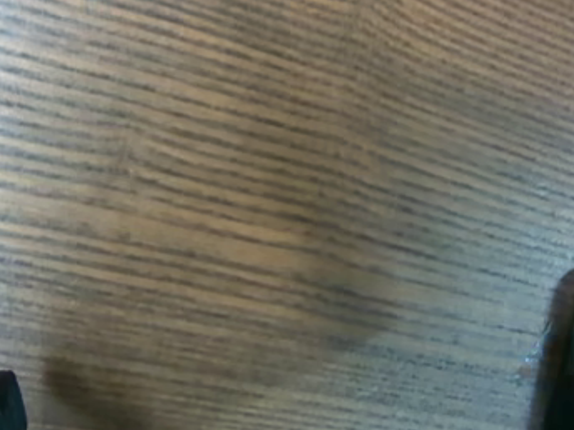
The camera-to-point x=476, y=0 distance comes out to 11.3 cm.
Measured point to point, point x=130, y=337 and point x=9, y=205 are 3.5 cm apart.
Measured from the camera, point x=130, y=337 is 11.0 cm away.
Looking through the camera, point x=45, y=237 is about 10.4 cm away.
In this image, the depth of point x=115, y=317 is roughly 10.9 cm.
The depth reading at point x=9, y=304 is 10.5 cm.
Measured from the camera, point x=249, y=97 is 10.7 cm away.
